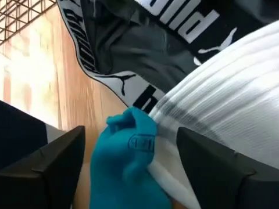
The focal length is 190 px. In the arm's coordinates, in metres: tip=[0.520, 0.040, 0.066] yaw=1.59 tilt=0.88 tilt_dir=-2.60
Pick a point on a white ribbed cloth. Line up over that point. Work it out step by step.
White ribbed cloth: at (230, 92)
Spot straight below the gripper: (139, 141)
Offset right in the image ~ 0.054 m
Offset up in the image ~ 0.022 m
Image right, in the arm's axes = (cos(yaw), sin(yaw)) = (cos(1.59), sin(1.59)) = (-0.019, 1.000)
Image up, in the arm's axes = (-sin(yaw), cos(yaw)) = (-1.000, -0.019)
Move = offset right * image right + offset up * image up = 0.054 * (-0.019, 1.000) + 0.022 * (-1.000, -0.019) = (-0.023, 0.054) m
New position = tip + move = (0.520, 0.040) + (-0.023, 0.054) = (0.497, 0.094) m
Distance to move = sqrt((-0.023)**2 + 0.054**2) = 0.059 m
Already lined up (within 0.02 m)? 0.059 >= 0.02, so no
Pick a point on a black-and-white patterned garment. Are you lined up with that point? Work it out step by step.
Black-and-white patterned garment: at (161, 35)
Spot straight below the gripper: (139, 141)
Offset right in the image ~ 0.020 m
Offset up in the image ~ 0.082 m
Image right, in the arm's axes = (cos(yaw), sin(yaw)) = (cos(1.59), sin(1.59)) = (-0.019, 1.000)
Image up, in the arm's axes = (-sin(yaw), cos(yaw)) = (-1.000, -0.019)
Move = offset right * image right + offset up * image up = 0.020 * (-0.019, 1.000) + 0.082 * (-1.000, -0.019) = (-0.082, 0.018) m
New position = tip + move = (0.520, 0.040) + (-0.082, 0.018) = (0.438, 0.058) m
Distance to move = sqrt((-0.082)**2 + 0.018**2) = 0.084 m
Lined up (within 0.02 m)? 0.084 >= 0.02, so no
